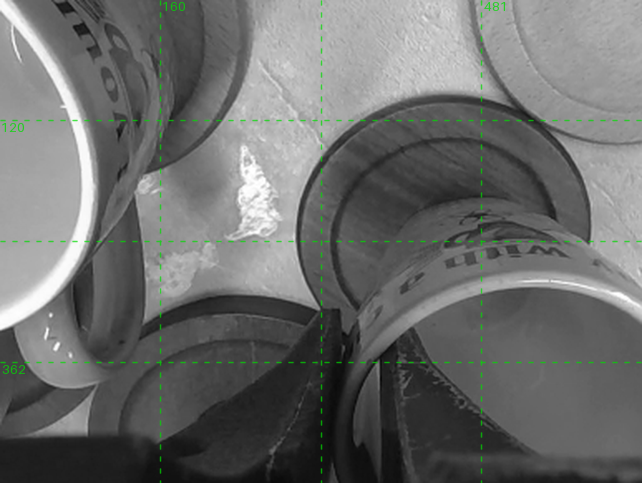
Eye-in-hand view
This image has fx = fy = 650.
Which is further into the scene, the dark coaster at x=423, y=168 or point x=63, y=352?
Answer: The dark coaster at x=423, y=168
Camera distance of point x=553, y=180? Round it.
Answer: 18 centimeters
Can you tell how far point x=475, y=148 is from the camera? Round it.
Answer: 18 centimeters
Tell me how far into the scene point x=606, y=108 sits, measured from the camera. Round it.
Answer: 17 centimeters
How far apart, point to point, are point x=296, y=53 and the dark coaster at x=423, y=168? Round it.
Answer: 5 centimeters
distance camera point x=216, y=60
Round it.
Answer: 18 centimeters
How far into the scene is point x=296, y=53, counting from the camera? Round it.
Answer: 18 centimeters
